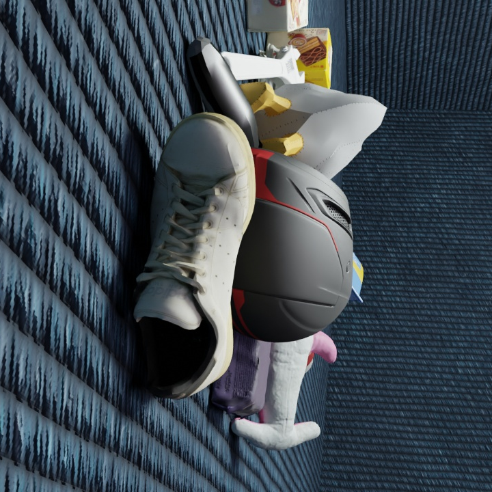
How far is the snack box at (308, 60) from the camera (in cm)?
104.4
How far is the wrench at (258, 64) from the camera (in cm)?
83.7
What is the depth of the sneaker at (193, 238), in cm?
50.6
